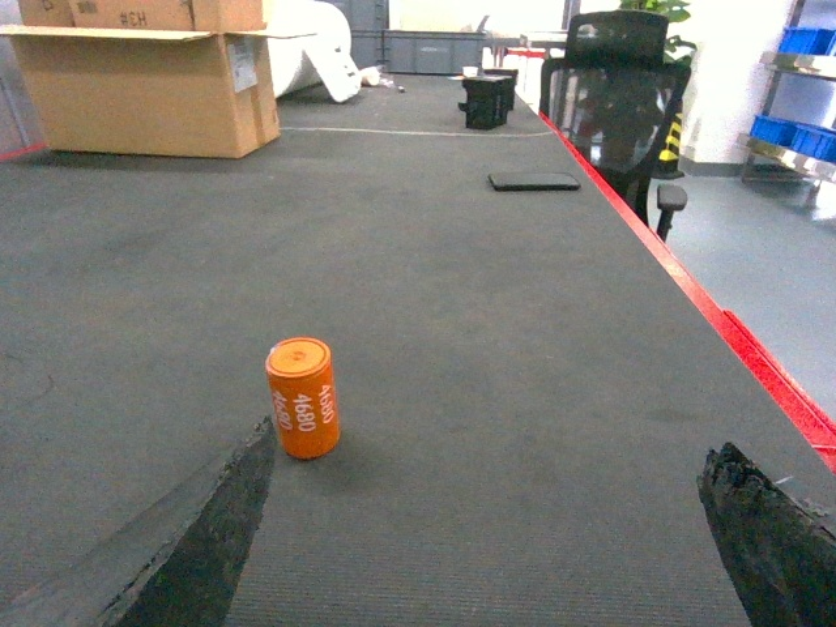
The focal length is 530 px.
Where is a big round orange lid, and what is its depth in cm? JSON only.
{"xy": [294, 358], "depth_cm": 36.3}
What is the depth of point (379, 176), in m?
1.053
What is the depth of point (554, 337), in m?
0.547
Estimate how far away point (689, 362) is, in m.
0.513
